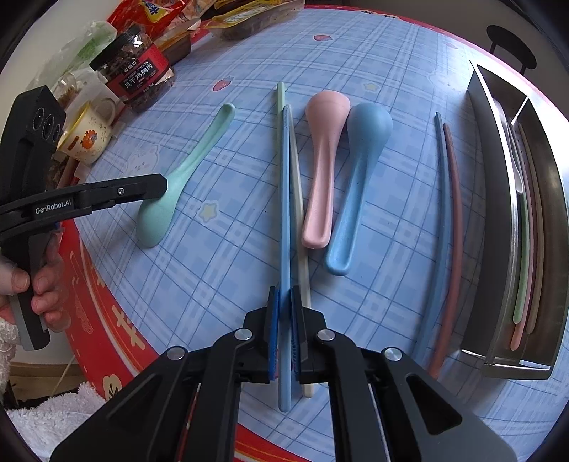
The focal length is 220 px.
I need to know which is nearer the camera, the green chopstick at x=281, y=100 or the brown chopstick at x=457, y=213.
The brown chopstick is closer.
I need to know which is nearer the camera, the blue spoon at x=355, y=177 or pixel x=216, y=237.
The blue spoon at x=355, y=177 is closer.
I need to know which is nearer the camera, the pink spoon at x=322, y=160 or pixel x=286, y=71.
The pink spoon at x=322, y=160 is closer.
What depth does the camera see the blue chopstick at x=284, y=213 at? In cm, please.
Around 13.8 cm.
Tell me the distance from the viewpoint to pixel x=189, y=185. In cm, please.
It's 17.5 cm away.
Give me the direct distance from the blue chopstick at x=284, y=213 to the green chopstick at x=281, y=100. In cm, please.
Estimated: 11.5 cm.
